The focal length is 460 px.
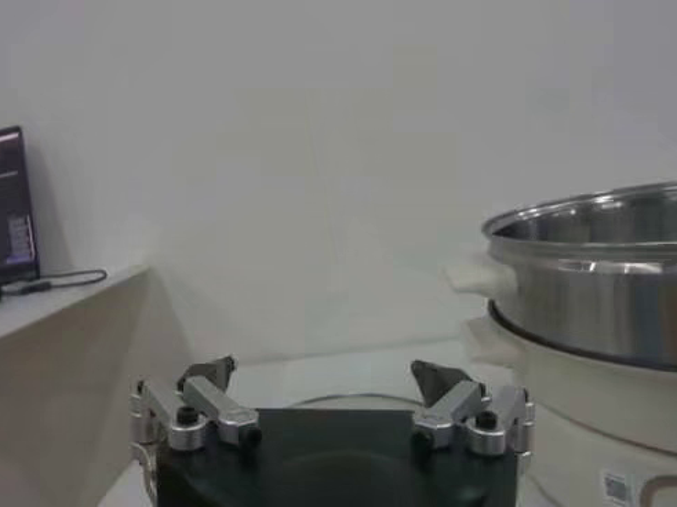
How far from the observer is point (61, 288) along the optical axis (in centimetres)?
58.4

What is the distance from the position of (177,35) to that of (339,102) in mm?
277

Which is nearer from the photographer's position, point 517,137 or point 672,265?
point 672,265

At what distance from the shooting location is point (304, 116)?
27.36 inches

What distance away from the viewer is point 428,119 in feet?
2.233

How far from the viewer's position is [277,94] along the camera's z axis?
0.692 m

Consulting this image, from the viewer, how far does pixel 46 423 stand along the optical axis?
2.698ft

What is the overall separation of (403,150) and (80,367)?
68.5 centimetres

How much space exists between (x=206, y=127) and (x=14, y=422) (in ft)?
2.238

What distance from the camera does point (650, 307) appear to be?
0.858 feet

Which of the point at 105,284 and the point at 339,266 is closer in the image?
the point at 105,284

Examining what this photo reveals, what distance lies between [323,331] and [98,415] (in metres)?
0.461

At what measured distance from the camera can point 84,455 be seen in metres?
0.828

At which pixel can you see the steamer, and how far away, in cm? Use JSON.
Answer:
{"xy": [636, 317], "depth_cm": 26.7}

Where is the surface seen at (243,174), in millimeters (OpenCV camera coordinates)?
(-153, -127, 718)

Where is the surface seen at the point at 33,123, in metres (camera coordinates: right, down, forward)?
(-0.517, -0.221, 0.729)

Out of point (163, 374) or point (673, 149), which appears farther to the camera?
point (163, 374)

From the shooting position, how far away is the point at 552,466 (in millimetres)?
352
